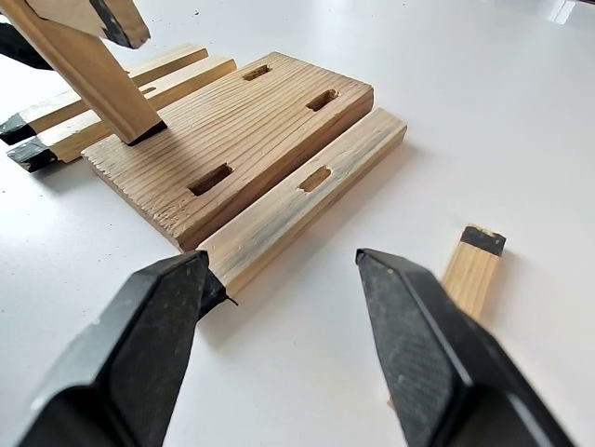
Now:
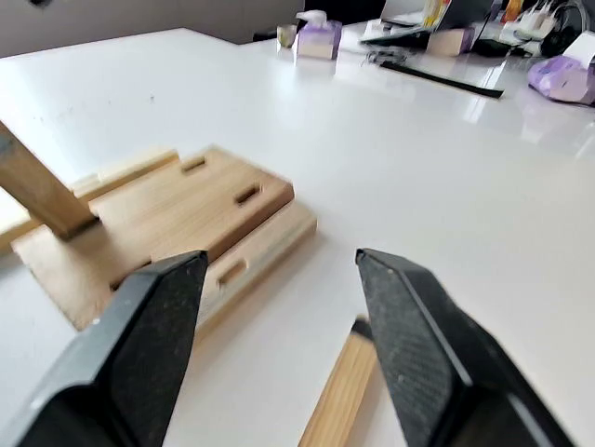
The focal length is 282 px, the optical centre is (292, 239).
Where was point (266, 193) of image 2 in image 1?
[344, 99]
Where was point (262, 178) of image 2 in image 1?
[337, 84]
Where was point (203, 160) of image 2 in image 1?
[266, 69]
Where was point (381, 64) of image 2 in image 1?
out of view
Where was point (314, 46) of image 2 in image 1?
out of view
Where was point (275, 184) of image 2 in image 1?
[354, 90]
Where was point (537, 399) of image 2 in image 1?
on the gripper
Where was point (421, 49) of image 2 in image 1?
out of view
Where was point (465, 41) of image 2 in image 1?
out of view
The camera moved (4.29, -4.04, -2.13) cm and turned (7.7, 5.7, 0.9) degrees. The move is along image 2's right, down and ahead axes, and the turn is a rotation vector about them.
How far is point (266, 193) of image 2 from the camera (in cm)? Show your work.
Match in image 1: (344, 99)
Lens distortion: small
With the camera's turn undone = (344, 99) rotated by (-7.7, -5.7, -0.9) degrees = (312, 144)
Shift in y = 144 - 193 = -49 px
Pixels from centre = 144 - 239 = -95 px
Depth = (focal length * move down - pixels from centre * move ahead) / shift = (282 * (-4.04) - (-95) * (-2.13)) / (-49) = (-1139.28 - 202.35) / (-49) = -1341.63 / (-49) = 27.4 cm
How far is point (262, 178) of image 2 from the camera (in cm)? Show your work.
Match in image 1: (337, 84)
Lens distortion: small
With the camera's turn undone = (337, 84) rotated by (-7.7, -5.7, -0.9) degrees = (305, 131)
Shift in y = 131 - 178 = -47 px
Pixels from centre = 131 - 239 = -108 px
Depth = (focal length * move down - pixels from centre * move ahead) / shift = (282 * (-4.04) - (-108) * (-2.13)) / (-47) = (-1139.28 - 230.04) / (-47) = -1369.32 / (-47) = 29.1 cm
